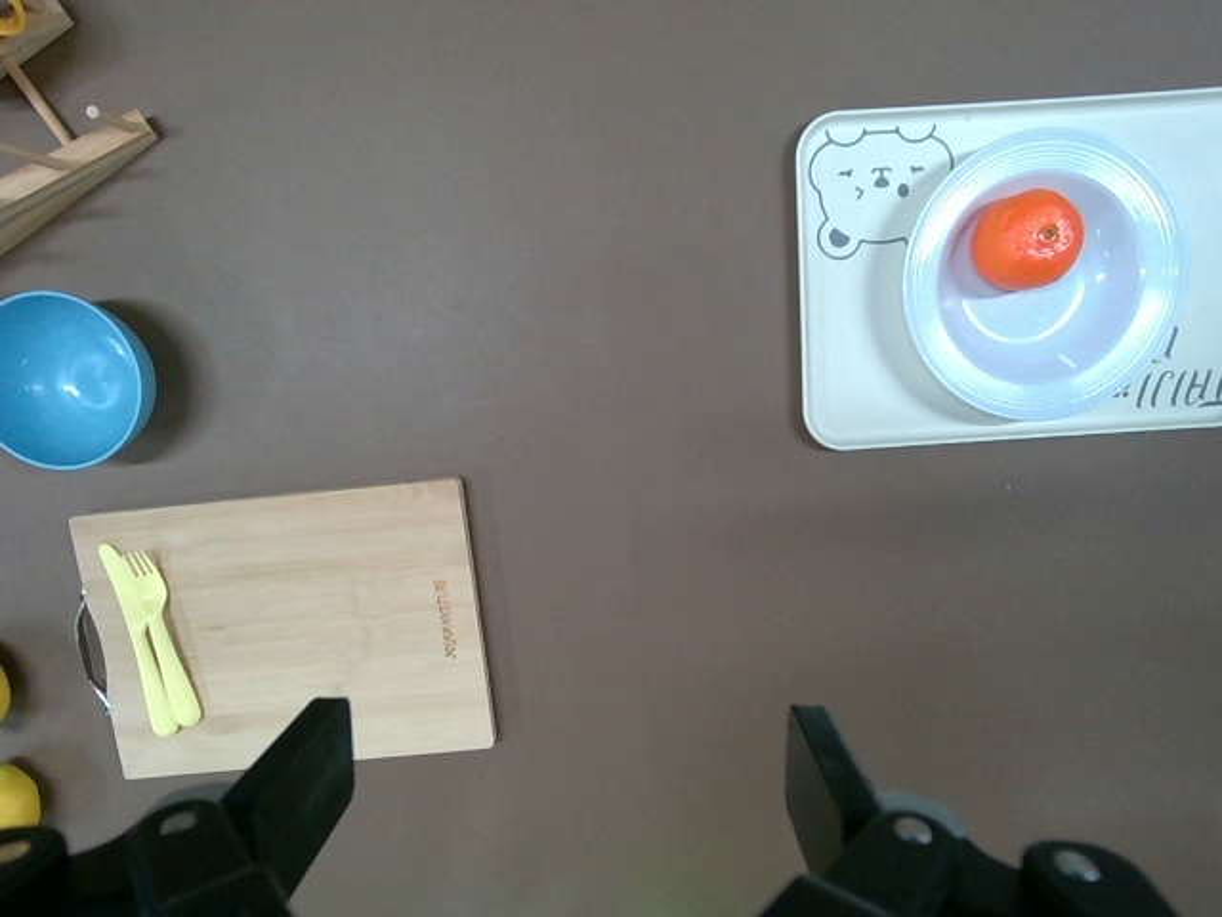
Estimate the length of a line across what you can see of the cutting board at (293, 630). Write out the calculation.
True size ≈ 32.7 cm
Opposite edges: (102, 650), (478, 612)
Size in the image = √((478 − 102)² + (650 − 612)²) = 378 px
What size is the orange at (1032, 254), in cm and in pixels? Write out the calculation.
True size ≈ 6.8 cm
Opposite edges: (1013, 197), (1043, 286)
Size in the image = √((1043 − 1013)² + (286 − 197)²) = 94 px
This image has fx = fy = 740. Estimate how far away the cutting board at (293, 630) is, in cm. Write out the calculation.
Distance = focal length × true size ÷ size in the image = 740 × 32.7 ÷ 378 = 64.0 cm
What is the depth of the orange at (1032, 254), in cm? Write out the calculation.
Distance = focal length × true size ÷ size in the image = 740 × 6.8 ÷ 94 = 53.5 cm
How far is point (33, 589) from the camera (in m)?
0.635
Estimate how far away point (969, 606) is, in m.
0.639
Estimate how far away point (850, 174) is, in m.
0.586
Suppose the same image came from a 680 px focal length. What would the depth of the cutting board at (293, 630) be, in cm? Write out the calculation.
Distance = focal length × true size ÷ size in the image = 680 × 32.7 ÷ 378 = 58.8 cm
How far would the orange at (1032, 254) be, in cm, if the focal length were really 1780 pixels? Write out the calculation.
Distance = focal length × true size ÷ size in the image = 1780 × 6.8 ÷ 94 = 128.8 cm
